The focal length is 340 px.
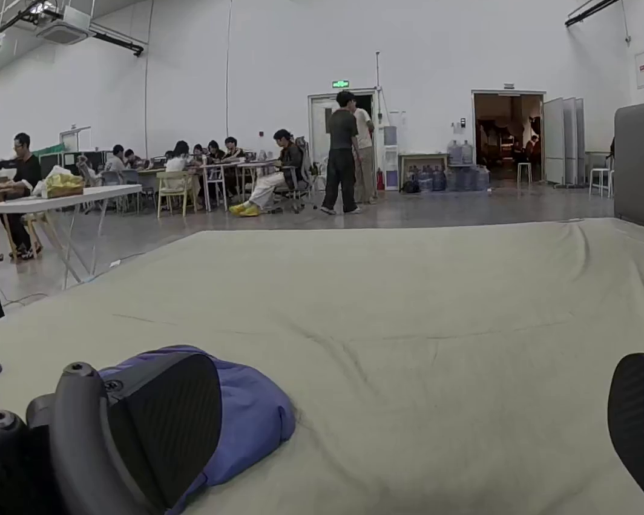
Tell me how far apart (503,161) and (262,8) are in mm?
6669

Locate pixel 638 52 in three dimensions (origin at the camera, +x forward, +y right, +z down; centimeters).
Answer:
(432.7, 687.6, -434.9)

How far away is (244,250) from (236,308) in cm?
53.3

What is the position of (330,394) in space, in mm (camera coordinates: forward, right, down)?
(485, 4, 199)

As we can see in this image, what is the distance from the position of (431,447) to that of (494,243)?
0.901 m

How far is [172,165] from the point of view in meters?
5.040

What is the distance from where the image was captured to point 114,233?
4.338 m

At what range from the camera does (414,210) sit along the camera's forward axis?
4706 mm

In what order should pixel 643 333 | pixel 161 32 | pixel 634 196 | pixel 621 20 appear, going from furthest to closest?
1. pixel 161 32
2. pixel 621 20
3. pixel 634 196
4. pixel 643 333

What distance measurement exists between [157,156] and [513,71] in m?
8.671

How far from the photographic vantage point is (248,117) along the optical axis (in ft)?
23.755

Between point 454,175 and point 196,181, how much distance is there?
4.614 metres

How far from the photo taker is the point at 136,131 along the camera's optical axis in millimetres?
7977

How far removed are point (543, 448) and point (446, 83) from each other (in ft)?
23.897

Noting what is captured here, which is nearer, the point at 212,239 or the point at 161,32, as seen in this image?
the point at 212,239

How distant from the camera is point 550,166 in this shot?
18.848 feet

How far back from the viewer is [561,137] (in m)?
5.096

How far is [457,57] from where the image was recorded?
5878 millimetres

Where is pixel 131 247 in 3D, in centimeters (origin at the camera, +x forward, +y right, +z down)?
(354.6, -212.8, -1.2)

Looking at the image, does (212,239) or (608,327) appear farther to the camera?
(212,239)

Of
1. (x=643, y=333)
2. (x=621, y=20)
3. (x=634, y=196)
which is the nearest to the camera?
(x=643, y=333)

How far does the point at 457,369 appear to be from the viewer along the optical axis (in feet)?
1.611

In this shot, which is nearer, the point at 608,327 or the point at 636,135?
the point at 608,327
